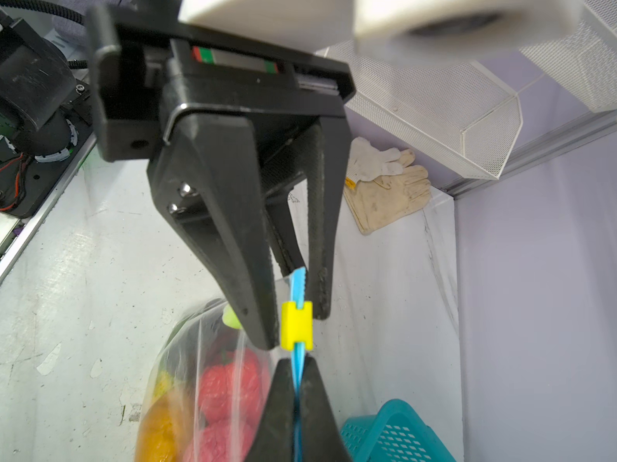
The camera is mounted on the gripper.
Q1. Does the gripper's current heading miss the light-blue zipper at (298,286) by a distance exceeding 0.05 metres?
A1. No.

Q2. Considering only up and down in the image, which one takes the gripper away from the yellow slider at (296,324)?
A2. Down.

